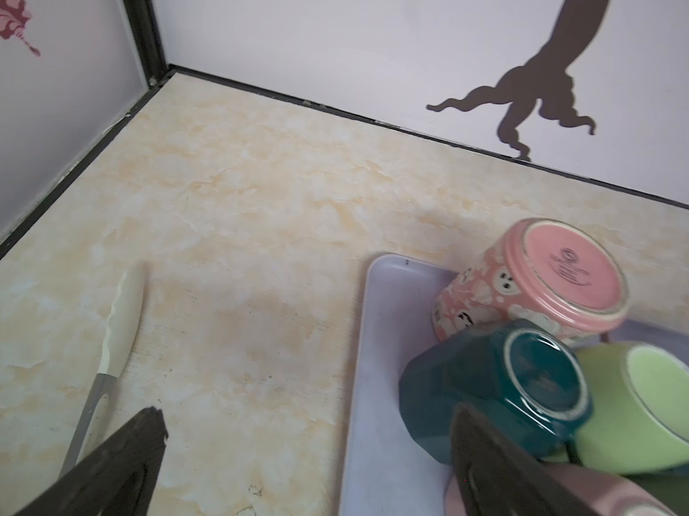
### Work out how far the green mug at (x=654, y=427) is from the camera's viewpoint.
17.5 centimetres

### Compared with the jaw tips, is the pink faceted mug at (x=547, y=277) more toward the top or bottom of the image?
Top

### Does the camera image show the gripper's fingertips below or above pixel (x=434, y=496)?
Above

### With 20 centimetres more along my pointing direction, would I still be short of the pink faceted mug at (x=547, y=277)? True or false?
False

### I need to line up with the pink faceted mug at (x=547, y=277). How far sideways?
Right by 16.2 centimetres

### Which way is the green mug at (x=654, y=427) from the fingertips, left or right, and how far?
Right by 20.6 centimetres

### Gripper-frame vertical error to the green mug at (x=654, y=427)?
Down by 7.6 centimetres

